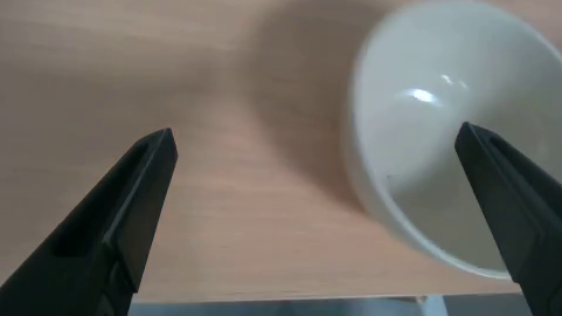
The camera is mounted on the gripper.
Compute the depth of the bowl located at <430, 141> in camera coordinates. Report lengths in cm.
21.9 cm
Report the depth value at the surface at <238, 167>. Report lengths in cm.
19.2 cm
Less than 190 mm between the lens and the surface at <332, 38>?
No
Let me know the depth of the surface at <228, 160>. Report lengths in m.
0.192 m
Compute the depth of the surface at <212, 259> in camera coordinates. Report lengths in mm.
174 mm
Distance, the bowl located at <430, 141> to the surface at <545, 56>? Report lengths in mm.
72 mm
